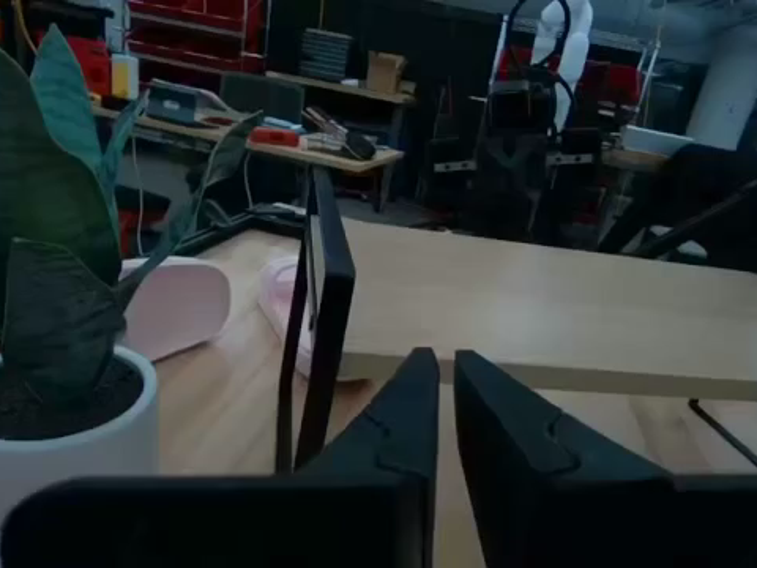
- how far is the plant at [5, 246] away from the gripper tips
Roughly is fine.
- 7 in
